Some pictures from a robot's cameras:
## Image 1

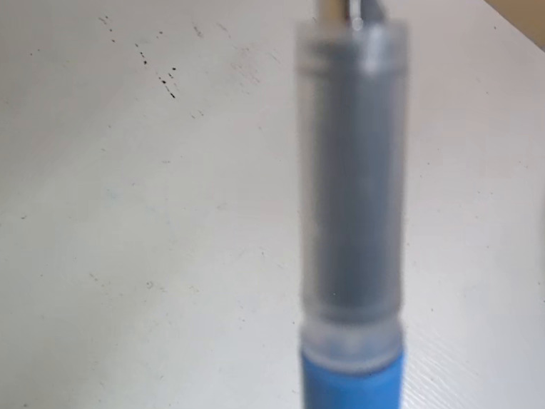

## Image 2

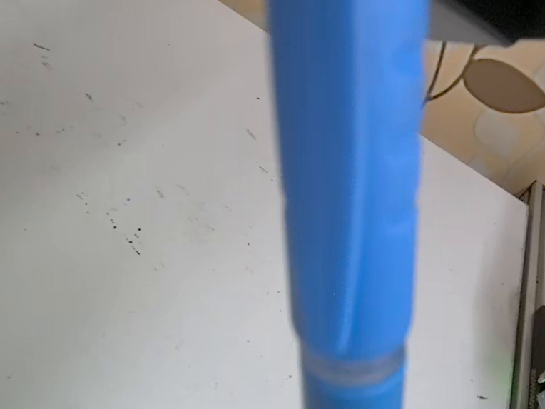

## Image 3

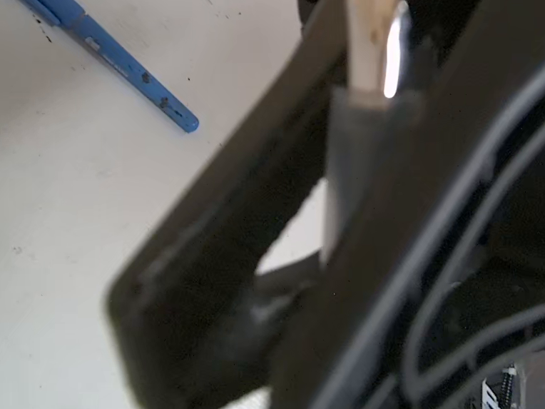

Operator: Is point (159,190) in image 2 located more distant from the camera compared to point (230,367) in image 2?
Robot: yep
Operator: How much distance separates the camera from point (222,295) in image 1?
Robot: 256mm
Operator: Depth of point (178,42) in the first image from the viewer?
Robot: 326mm
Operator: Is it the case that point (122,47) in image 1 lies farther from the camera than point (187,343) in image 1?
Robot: yep
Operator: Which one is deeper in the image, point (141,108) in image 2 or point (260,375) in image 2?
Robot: point (141,108) in image 2
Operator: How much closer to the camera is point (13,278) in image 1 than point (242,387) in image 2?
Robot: 91mm
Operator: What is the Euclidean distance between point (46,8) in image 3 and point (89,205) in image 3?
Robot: 104mm
